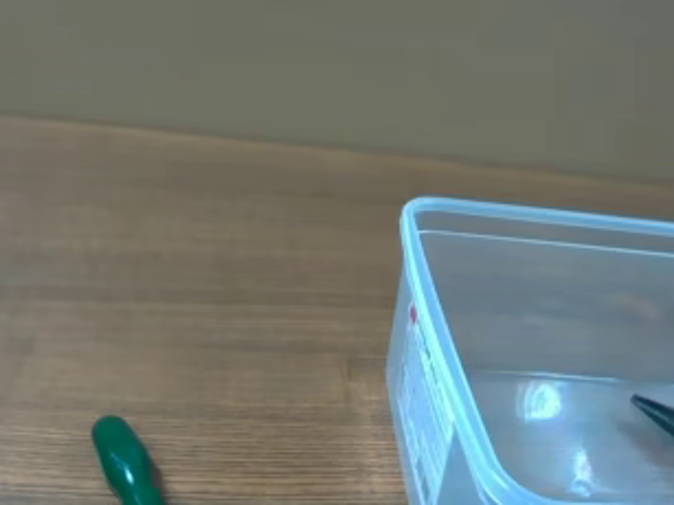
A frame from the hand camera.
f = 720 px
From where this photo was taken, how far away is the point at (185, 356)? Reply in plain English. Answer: About 363mm.
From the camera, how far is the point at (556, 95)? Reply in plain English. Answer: Its depth is about 622mm.
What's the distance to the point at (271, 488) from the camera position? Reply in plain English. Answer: About 299mm from the camera.
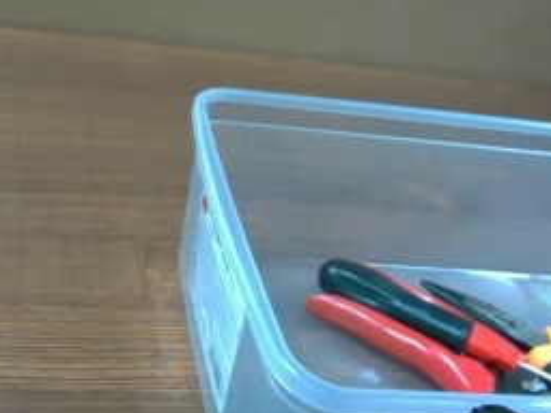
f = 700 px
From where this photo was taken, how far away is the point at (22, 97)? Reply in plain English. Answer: About 474mm.
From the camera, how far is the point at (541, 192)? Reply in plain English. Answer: Its depth is about 419mm.
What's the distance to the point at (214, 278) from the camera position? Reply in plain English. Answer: About 272mm from the camera.
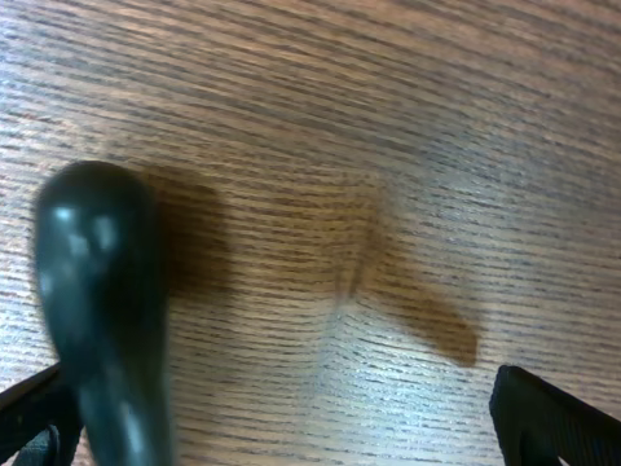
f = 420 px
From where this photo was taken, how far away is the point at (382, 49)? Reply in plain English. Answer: About 81mm.
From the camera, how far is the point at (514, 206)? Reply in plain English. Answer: Its depth is about 95mm.
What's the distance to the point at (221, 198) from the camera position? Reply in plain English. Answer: About 86mm from the camera.
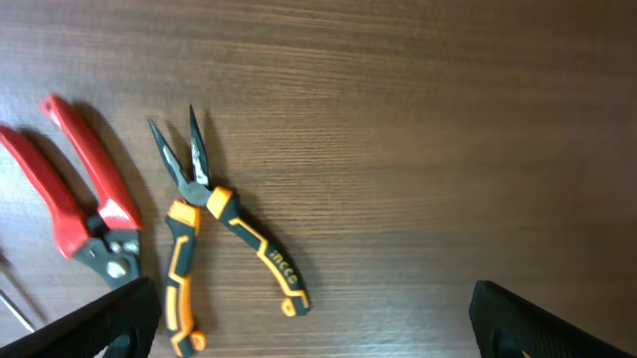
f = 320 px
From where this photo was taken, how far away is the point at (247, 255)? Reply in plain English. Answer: About 228mm.
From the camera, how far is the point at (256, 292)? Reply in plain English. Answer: Its depth is about 229mm.
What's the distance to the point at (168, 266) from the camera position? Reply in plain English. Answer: About 205mm from the camera.
